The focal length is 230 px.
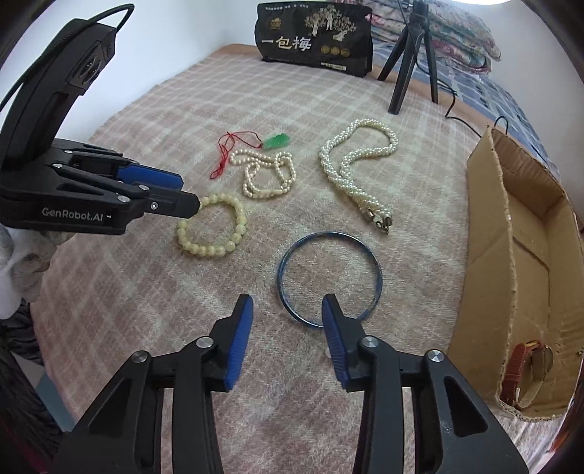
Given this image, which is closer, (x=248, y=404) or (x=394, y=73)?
(x=248, y=404)

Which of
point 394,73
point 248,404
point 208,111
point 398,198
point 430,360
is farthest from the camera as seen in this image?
point 394,73

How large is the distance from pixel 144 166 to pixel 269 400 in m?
0.188

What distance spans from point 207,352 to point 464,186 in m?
0.262

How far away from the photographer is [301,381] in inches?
4.55

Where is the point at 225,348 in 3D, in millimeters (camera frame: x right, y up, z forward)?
(-22, -39, 73)

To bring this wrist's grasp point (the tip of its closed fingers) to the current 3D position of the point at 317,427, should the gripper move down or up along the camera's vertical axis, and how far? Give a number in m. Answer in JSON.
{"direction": "down", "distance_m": 0.076}

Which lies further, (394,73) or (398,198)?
(394,73)

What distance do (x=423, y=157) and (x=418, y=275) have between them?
14.0cm

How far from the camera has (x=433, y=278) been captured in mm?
139

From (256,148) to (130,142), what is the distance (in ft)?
0.677

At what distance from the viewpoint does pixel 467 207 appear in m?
0.166

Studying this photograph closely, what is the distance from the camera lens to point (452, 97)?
29.2 cm

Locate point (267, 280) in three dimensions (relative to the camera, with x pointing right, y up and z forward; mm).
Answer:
(-13, -25, 147)

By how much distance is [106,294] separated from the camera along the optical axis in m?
0.147

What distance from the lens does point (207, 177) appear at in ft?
0.643

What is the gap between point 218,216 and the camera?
0.570 feet

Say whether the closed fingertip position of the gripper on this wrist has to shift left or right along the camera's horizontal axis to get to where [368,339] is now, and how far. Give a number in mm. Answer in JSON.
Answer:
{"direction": "right", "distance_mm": 30}

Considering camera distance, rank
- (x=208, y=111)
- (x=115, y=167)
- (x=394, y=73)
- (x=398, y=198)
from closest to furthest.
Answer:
(x=115, y=167)
(x=398, y=198)
(x=208, y=111)
(x=394, y=73)

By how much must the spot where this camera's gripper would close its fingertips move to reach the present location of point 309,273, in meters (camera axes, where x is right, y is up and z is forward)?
(0.013, 0.016, 0.019)

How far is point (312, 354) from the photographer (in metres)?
0.123

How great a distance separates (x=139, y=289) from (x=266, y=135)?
0.194 metres

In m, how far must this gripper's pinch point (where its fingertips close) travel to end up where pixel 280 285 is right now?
0.017

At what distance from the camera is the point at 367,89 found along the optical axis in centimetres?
27.8

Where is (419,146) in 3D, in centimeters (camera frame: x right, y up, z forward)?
(15.1, 11.0, 20.8)

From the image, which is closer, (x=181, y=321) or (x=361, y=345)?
(x=361, y=345)

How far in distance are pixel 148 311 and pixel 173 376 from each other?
0.102 metres
